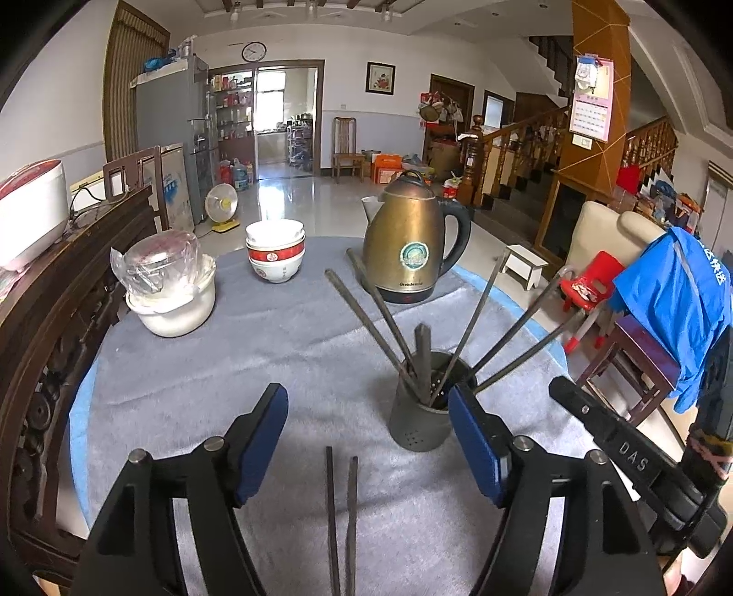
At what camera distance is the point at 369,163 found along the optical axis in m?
3.99

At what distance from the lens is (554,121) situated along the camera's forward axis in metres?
2.42

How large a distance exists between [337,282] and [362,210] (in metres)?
2.88

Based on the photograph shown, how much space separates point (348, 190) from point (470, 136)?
1.78 meters

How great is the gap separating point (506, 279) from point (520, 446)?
2066 millimetres

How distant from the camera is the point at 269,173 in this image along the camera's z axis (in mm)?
4030

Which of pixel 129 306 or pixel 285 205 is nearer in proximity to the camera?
pixel 129 306

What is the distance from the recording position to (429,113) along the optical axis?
386.2 cm

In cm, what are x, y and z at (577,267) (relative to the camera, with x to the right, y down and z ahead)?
(139.1, -31.4, 145.4)

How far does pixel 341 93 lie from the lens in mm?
3375

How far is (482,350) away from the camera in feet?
1.45

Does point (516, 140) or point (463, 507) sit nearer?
point (463, 507)

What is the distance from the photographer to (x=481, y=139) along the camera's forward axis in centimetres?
241.7

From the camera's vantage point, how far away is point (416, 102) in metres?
3.73

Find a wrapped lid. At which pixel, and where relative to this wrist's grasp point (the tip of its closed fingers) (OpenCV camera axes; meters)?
(171, 293), offset (-0.298, -0.067, 0.226)

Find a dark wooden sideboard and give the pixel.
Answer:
(51,284)

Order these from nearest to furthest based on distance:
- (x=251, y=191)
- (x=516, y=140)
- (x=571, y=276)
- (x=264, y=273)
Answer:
1. (x=264, y=273)
2. (x=571, y=276)
3. (x=516, y=140)
4. (x=251, y=191)

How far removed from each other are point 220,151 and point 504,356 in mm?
4504

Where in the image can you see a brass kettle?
[412,248]

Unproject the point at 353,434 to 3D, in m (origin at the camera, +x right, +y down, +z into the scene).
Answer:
(-0.015, 0.143, 0.315)

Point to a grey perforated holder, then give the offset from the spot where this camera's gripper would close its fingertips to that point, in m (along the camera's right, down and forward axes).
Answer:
(419, 419), offset (0.052, 0.065, 0.122)
